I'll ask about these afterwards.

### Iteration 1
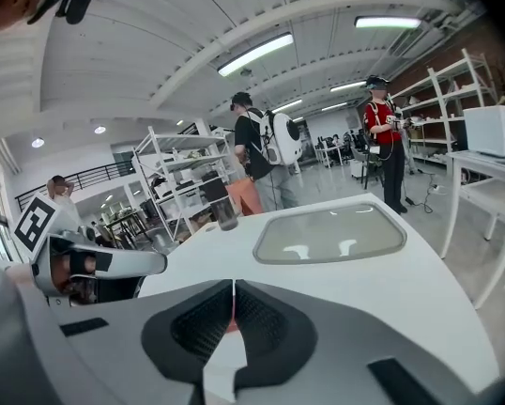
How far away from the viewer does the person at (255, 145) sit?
1.22 metres, roughly.
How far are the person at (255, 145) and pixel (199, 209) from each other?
It comes to 1.37 metres.
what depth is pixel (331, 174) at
It's 4.05 metres away.
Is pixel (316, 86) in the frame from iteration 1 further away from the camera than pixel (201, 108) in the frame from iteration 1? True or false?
true

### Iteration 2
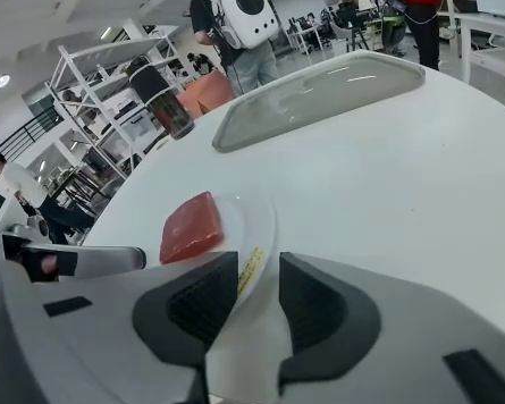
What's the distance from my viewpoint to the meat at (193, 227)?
Maybe 0.15 metres.
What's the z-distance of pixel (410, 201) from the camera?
I'd estimate 0.10 metres.
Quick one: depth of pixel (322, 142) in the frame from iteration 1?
I'd estimate 5.00 metres.

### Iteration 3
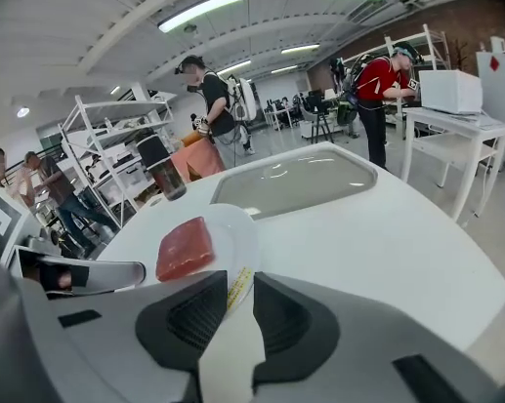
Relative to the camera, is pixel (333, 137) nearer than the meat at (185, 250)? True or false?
false
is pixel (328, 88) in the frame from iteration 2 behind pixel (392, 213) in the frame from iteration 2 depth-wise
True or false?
true
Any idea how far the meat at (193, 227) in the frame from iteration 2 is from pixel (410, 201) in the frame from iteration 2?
Estimated: 0.17 metres.
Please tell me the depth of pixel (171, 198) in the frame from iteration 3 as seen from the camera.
Its depth is about 0.48 metres.
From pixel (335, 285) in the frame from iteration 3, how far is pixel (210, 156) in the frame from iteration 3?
It comes to 1.79 metres.
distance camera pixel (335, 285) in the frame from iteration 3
Approximately 0.14 metres.
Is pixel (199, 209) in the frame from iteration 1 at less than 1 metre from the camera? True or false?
false
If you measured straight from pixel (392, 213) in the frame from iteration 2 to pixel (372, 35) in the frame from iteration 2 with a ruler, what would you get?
I'd say 3.70 metres.
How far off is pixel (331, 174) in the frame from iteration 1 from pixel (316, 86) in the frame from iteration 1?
3.05 metres or so.
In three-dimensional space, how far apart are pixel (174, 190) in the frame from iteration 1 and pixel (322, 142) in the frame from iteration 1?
About 5.38 metres.
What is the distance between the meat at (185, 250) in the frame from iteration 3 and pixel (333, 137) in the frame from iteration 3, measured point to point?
The distance is about 3.61 metres.
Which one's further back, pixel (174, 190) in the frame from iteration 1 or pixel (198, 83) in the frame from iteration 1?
Pixel (198, 83) in the frame from iteration 1 sits farther back.
